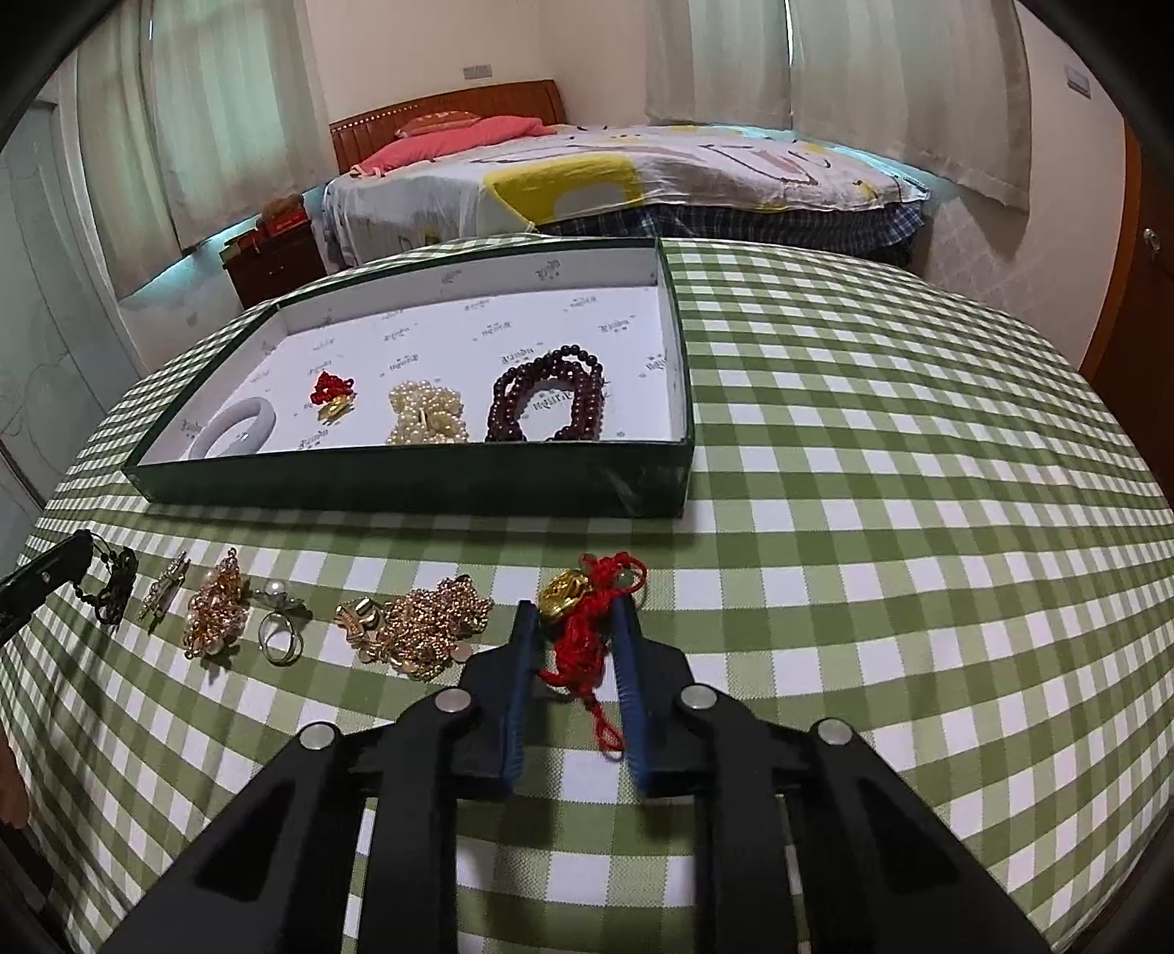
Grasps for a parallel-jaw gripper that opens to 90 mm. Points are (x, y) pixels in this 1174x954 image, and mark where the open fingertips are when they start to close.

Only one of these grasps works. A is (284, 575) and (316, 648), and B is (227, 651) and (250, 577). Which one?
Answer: A

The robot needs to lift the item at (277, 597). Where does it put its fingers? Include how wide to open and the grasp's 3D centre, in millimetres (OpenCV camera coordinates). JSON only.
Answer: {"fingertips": [[276, 657], [299, 576]], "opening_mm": 33, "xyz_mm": [-101, 40, 134]}

